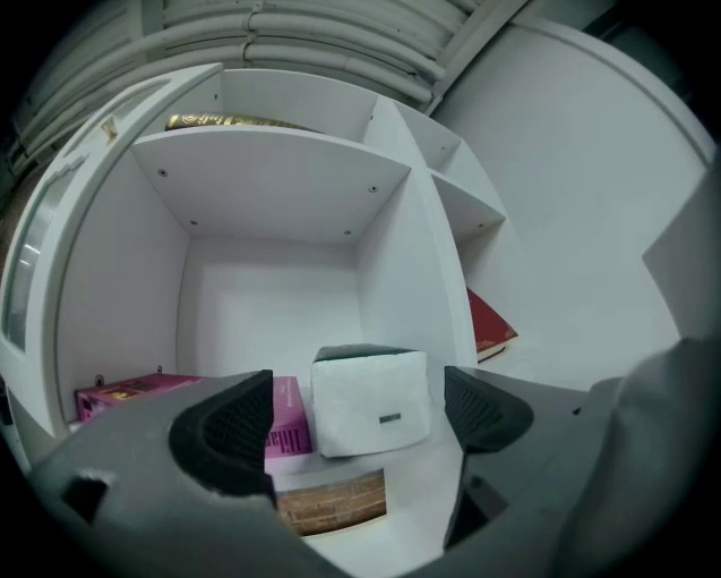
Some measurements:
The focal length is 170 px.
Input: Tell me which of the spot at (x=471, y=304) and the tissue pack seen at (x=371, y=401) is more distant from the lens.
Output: the spot at (x=471, y=304)
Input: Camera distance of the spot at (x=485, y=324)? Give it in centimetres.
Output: about 26.3 centimetres
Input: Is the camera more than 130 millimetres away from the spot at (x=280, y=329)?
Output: yes
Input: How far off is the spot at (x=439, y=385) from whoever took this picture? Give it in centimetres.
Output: about 16.4 centimetres
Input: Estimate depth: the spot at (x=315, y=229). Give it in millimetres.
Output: about 332 millimetres
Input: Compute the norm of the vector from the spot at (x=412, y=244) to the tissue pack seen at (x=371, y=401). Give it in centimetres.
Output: about 18.7 centimetres
